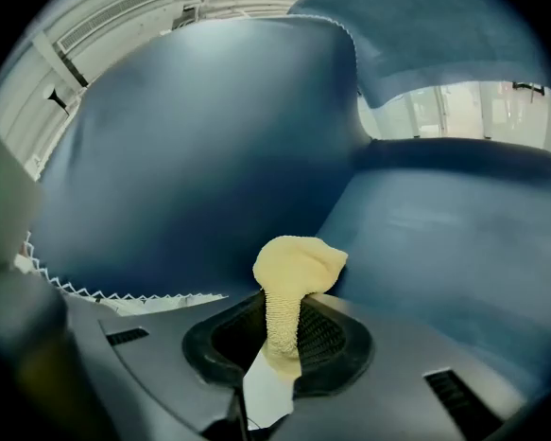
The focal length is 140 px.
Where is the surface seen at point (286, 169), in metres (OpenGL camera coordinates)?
(0.012, 0.056, -0.152)

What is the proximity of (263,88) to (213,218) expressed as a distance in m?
0.15

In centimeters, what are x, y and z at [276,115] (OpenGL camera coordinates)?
(0.0, 11.4, -13.5)

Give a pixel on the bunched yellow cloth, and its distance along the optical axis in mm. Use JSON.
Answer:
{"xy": [296, 264], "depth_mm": 112}

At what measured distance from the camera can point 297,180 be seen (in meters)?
0.16

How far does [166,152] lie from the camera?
9.5 centimetres

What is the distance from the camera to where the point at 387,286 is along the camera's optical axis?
102 mm

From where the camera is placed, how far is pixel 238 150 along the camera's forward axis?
124 millimetres

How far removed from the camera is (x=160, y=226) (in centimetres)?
10.1

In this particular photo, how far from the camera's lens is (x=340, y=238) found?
0.538 ft

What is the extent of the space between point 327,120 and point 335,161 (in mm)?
60

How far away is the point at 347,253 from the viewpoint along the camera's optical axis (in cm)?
14.8

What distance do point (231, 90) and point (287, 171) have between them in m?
0.10

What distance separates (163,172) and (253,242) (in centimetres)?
10.4

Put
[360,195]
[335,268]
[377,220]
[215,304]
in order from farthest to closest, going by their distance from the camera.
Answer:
[360,195] > [377,220] > [335,268] > [215,304]

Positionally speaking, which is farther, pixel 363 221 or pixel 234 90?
pixel 363 221

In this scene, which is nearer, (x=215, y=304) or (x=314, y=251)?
(x=215, y=304)

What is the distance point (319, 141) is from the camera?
0.552 feet
